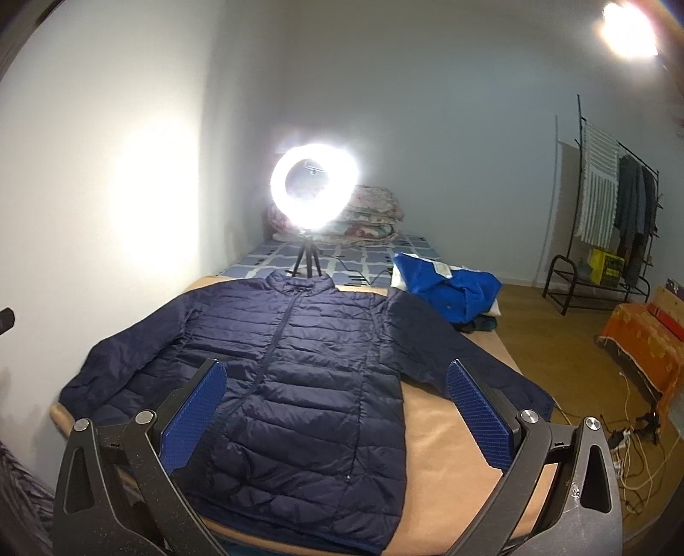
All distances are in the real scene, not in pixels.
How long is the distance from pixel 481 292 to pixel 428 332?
0.831ft

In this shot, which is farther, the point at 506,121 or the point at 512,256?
the point at 512,256

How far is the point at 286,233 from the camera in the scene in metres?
1.654

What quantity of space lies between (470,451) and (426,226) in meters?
1.951

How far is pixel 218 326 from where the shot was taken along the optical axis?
2.190 feet

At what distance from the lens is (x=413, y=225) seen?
81.75 inches

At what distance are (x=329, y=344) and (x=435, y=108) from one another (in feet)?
6.713

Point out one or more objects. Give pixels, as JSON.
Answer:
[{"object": "clothes rack", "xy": [616, 213]}]

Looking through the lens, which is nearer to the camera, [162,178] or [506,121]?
[162,178]

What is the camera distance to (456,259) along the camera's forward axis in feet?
7.081

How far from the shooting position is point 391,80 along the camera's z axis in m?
1.629

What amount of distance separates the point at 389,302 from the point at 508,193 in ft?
6.508

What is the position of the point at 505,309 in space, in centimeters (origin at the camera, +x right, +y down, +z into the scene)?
(117.2, 18.3, 157.4)

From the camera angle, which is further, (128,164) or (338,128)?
(338,128)

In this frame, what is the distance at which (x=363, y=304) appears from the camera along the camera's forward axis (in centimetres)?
82.9

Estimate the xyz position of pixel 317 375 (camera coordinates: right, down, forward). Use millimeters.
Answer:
(-39, 187, 511)

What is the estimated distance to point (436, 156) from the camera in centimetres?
184.4

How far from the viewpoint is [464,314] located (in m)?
0.689
